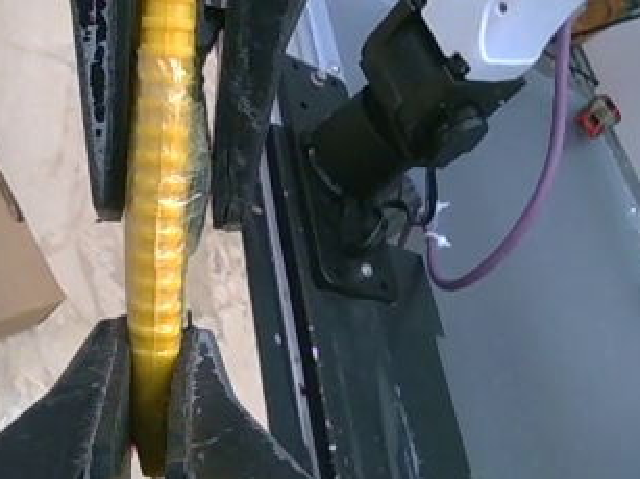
Estimate how far the point at (x=146, y=325) lies from the point at (x=267, y=423) in the physical scene. Report lengths in centimetres. Looks like 3.6 cm.
distance from camera to the point at (x=440, y=51), in centimetres? It's 47.3 cm away.
Quick one: depth of the point at (x=453, y=134), in centimetres? Maybe 49.1 cm.
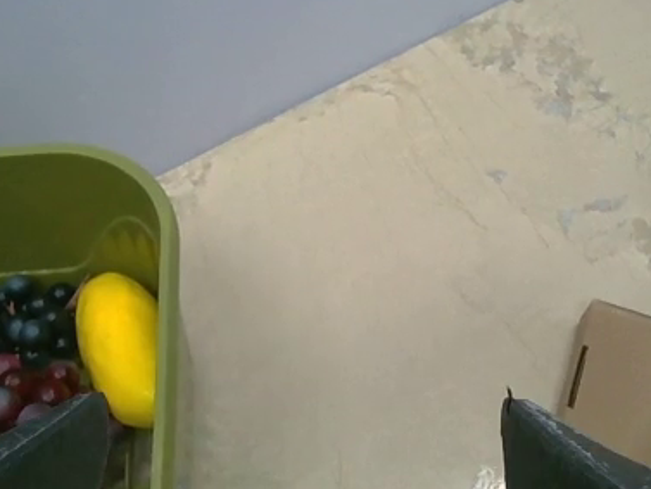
Estimate how far the point at (x=524, y=349) lies from the point at (x=365, y=170) in the physical scene. Report lengths in centimetres. Looks like 21.4 cm.
distance from camera to the point at (x=448, y=268), in centimetres? It's 54.0 cm away.
Quick one: depth of the point at (x=4, y=249), in centimetres? Maybe 44.8 cm.
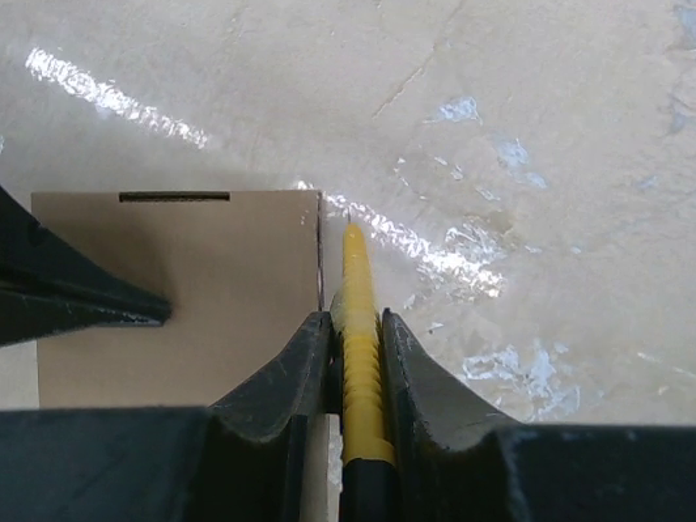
Estimate how far the point at (x=170, y=29) lies from the point at (x=615, y=73) in the physical scene. Report lengths in centimetres. Looks like 23.4 cm.
distance from camera to the point at (x=486, y=340), in centimetres? It's 27.3 cm away.
Quick one: depth of the point at (x=691, y=9), in centimetres? Maybe 26.8 cm.
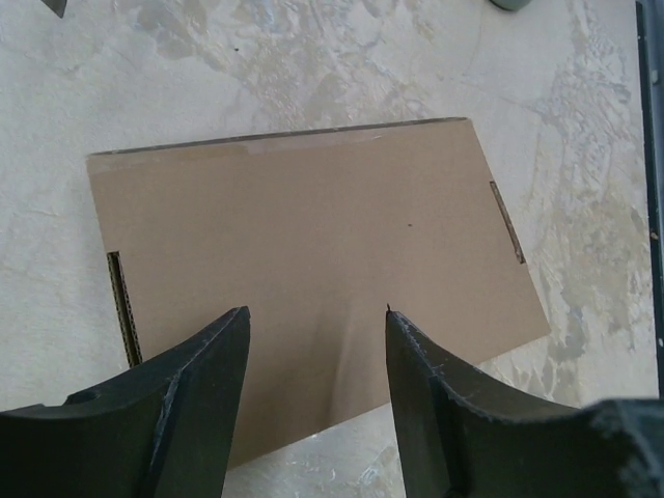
Estimate how far the point at (x=307, y=105) lies from the point at (x=320, y=481) in the physical scene. Report lengths in centimetres. Looks like 20.2 cm.
distance from camera to the point at (x=320, y=481), in centimetres? It's 18.9 cm away.
Quick one: depth of the point at (x=307, y=105), in centimetres? Maybe 24.0 cm.
